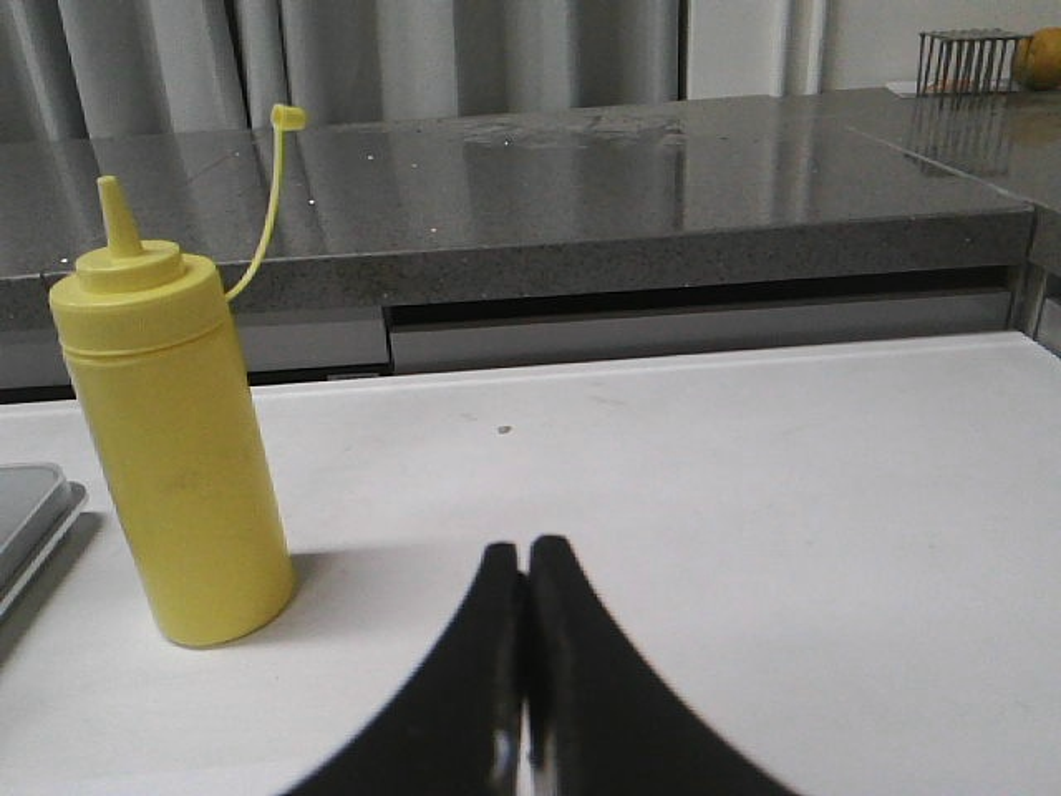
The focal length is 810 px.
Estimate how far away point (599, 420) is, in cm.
53.0
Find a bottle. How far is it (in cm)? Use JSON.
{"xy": [153, 355], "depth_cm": 30.7}
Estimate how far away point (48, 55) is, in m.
1.088
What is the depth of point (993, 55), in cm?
100.8
